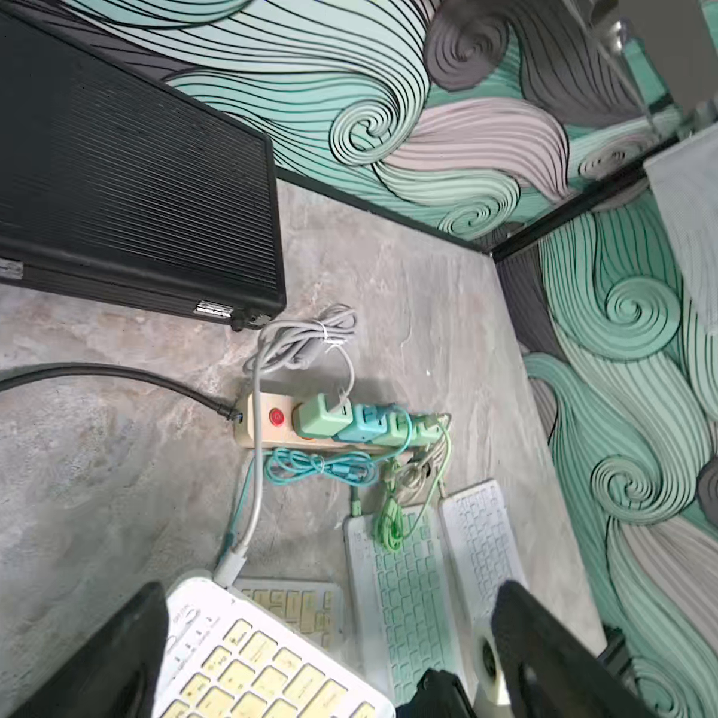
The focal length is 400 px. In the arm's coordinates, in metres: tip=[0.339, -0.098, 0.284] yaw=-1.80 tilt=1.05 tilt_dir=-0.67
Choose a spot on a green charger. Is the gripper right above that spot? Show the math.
Green charger: pixel (321, 413)
Going straight down, the gripper lands at: (110, 575)
Gap right in the picture: about 0.135 m
Gap up in the picture: about 0.124 m
Picture right, in the arm's axes = (cos(yaw), sin(yaw)) = (cos(-1.80), sin(-1.80)) = (-0.227, -0.974)
Picture up, in the arm's axes = (-sin(yaw), cos(yaw)) = (0.974, -0.227)
Move = gap right * picture right + gap up * picture up = 0.135 * (-0.227, -0.974) + 0.124 * (0.974, -0.227) = (0.090, -0.160) m
New position = tip + move = (0.339, -0.098) + (0.090, -0.160) = (0.429, -0.258) m
Distance to move = sqrt(0.090^2 + (-0.160)^2) = 0.184 m
Lined up (within 0.02 m)? 0.184 >= 0.02, so no
